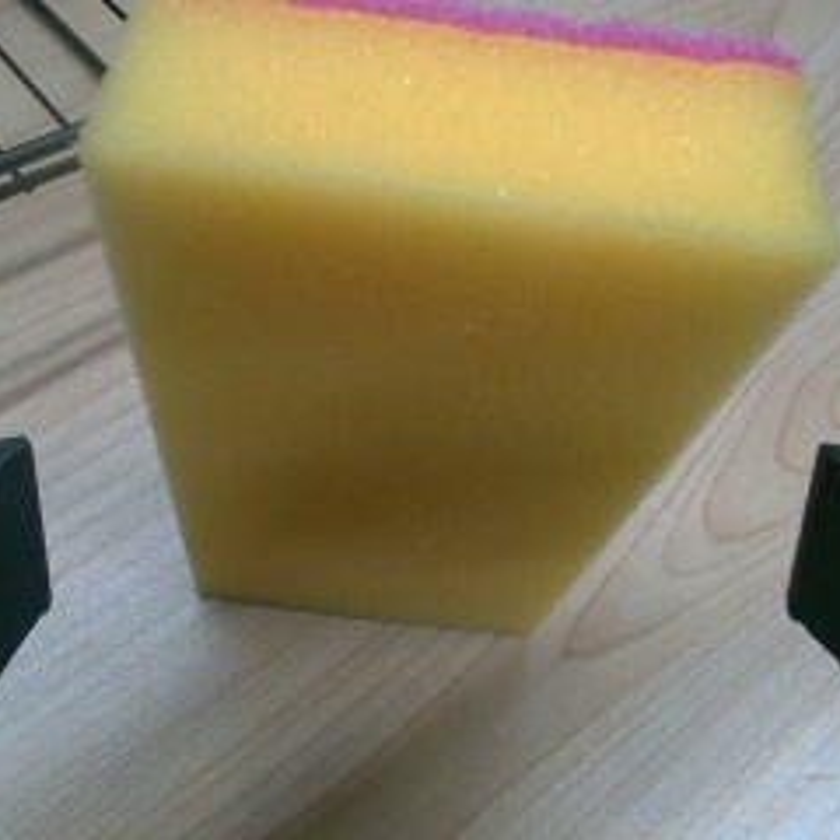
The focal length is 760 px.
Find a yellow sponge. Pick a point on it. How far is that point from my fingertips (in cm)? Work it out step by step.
Where the fingertips would meet: pixel (404, 470), depth: about 11.4 cm
Yellow sponge: pixel (456, 316), depth: about 7.7 cm
Ahead = object depth - fingertip depth = 7.7 - 11.4 = -3.7 cm
Right of the fingertips: about 0.2 cm
Down from the fingertips: about -1.8 cm
Total distance = sqrt(ahead^2 + right^2 + down^2) = sqrt((-3.7)^2 + 0.2^2 + (-1.8)^2) = 4.1 cm
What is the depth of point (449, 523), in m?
0.117
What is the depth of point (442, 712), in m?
0.148
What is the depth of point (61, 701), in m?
0.144
